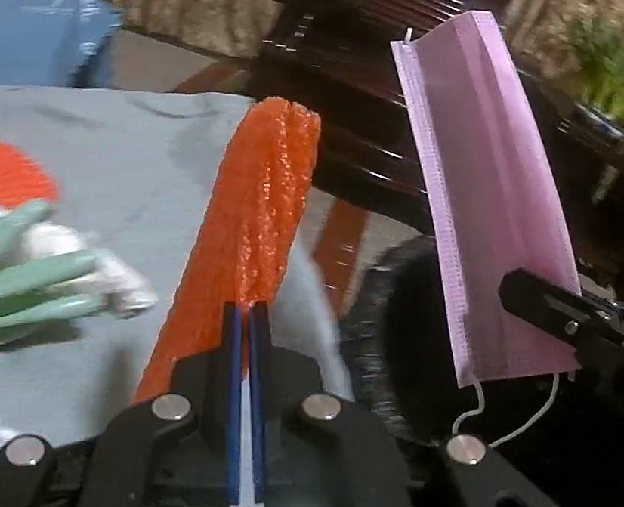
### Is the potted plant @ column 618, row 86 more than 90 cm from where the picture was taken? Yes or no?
yes

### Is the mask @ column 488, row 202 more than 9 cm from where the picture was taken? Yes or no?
yes

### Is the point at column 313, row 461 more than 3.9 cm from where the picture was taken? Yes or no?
yes

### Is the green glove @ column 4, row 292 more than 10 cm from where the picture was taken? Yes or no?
yes

